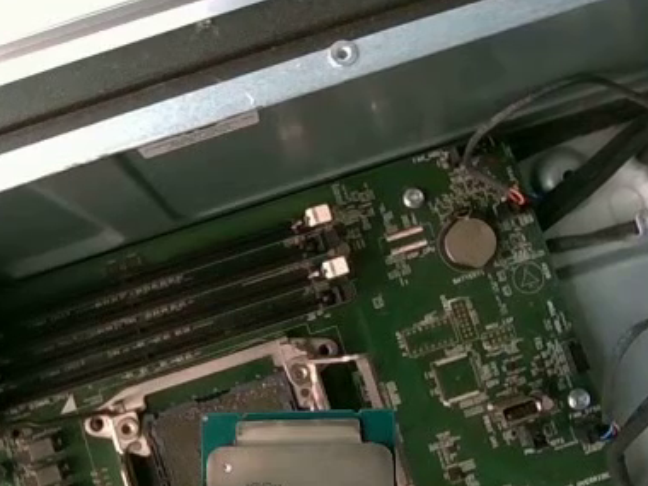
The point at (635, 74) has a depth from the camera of 25.9 cm.
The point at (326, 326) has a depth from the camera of 26.6 cm.
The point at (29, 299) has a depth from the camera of 26.0 cm.
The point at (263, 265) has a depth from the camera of 26.4 cm.
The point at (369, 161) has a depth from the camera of 26.4 cm.
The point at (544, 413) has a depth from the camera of 26.6 cm.
